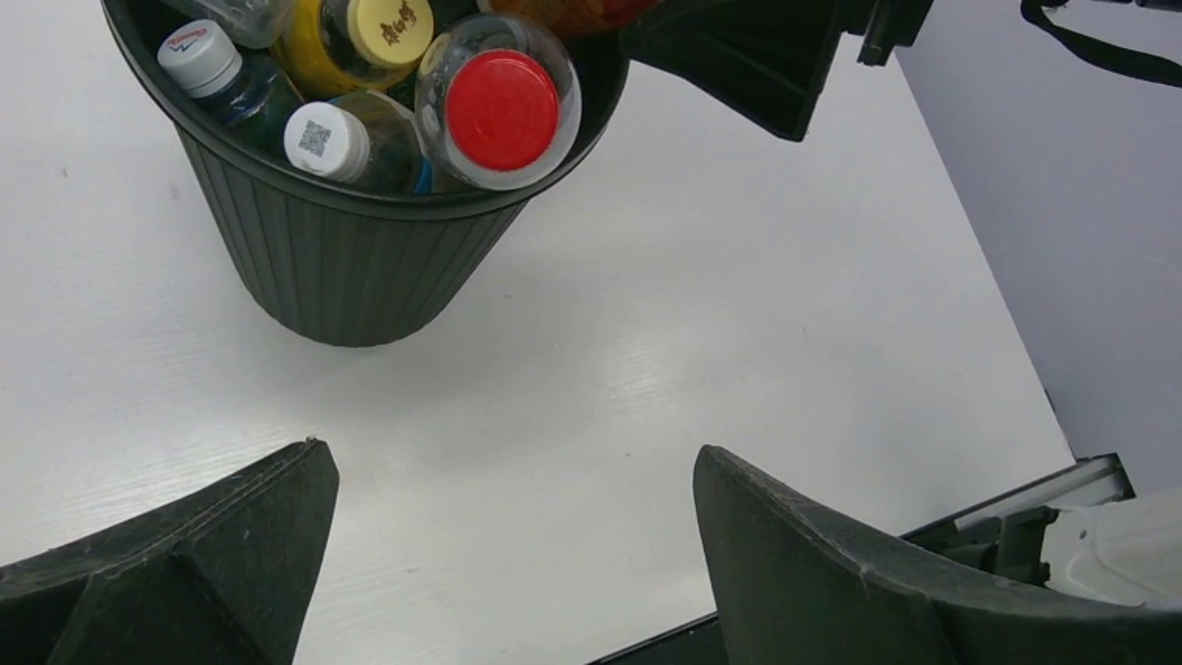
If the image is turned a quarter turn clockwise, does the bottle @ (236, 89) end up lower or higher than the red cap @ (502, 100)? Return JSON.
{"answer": "higher"}

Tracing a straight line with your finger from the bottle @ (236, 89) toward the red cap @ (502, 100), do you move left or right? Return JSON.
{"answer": "right"}

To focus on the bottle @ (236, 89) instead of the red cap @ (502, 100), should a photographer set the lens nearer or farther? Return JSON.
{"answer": "farther"}

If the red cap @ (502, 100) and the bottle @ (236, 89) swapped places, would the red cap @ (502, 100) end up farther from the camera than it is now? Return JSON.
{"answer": "yes"}

